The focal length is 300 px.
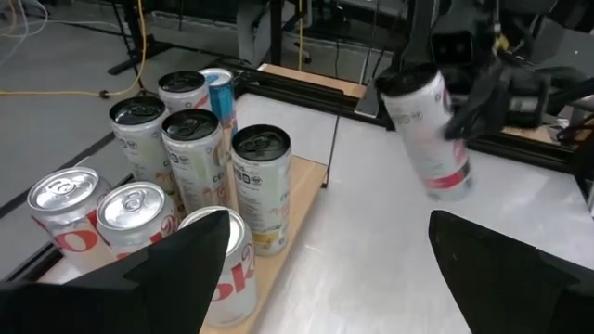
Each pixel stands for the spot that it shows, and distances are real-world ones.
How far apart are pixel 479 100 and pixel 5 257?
1.86 m

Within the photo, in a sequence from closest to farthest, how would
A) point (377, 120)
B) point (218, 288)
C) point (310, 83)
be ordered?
point (218, 288) < point (377, 120) < point (310, 83)

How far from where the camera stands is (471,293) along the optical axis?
0.274 feet

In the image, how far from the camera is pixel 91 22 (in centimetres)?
344.7

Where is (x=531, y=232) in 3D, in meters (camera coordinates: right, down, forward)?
(0.367, 0.099, 0.471)

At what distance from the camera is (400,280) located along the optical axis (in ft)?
1.31

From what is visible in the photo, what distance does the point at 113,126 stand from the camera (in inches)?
11.64

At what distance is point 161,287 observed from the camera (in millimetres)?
64

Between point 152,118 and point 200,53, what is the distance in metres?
3.02

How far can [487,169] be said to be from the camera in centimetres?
57.9

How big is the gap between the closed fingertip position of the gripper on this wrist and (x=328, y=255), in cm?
32.9

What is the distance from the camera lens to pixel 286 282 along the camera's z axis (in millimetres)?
389

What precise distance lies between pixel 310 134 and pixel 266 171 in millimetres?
374

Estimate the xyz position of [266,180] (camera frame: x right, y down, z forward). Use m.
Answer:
(-0.030, 0.009, 0.274)

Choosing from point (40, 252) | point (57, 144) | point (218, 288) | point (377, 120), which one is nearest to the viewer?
point (218, 288)

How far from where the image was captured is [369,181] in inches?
21.16

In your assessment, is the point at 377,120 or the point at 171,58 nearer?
the point at 377,120

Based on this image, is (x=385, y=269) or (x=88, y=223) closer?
(x=88, y=223)

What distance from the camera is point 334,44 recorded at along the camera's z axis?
325.5cm

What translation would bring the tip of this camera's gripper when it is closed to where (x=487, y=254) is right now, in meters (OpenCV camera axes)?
(0.038, 0.003, -0.033)

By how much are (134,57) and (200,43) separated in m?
0.79

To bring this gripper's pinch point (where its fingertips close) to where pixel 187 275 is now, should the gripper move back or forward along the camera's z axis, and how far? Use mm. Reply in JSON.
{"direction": "back", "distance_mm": 35}

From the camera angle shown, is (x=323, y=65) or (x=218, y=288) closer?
(x=218, y=288)

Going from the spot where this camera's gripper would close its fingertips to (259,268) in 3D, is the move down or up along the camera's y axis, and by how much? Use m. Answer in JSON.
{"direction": "down", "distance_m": 0.096}

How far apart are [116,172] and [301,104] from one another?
148.1cm

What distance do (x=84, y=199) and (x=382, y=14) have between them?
935mm

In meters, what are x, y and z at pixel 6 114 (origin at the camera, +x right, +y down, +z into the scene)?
(-2.068, -0.393, 2.102)
